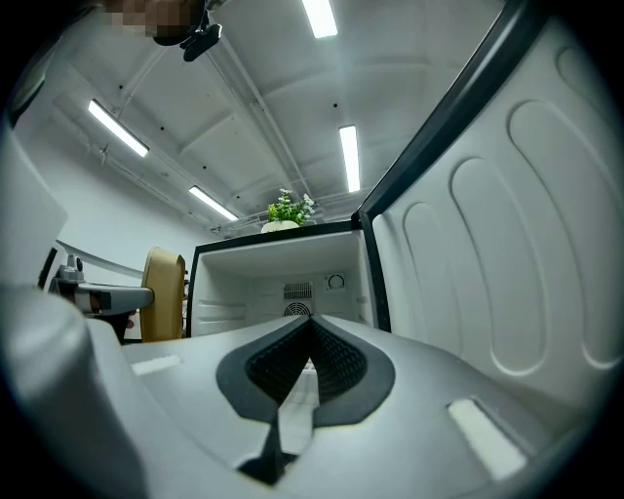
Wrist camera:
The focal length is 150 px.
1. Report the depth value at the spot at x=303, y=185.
It's about 318.1cm away.
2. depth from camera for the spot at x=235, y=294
About 40.4cm from the camera.
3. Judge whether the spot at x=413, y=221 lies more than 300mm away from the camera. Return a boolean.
false
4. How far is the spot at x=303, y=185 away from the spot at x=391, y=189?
roughly 331.8cm
